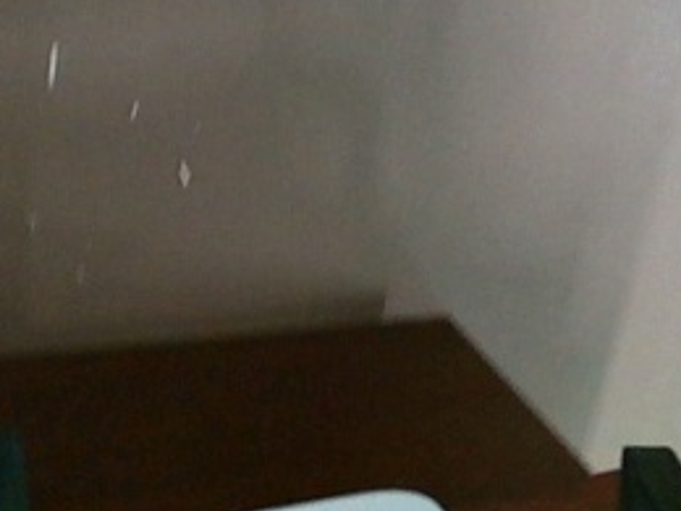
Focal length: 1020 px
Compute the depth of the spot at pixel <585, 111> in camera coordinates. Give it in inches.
13.5 in
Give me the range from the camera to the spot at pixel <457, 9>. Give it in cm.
30.4 cm
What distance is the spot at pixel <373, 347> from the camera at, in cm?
33.3 cm
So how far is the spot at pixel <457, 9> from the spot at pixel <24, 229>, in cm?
14.2 cm
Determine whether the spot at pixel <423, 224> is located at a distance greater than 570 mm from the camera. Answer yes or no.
No
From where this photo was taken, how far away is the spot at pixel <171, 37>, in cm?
27.4 cm
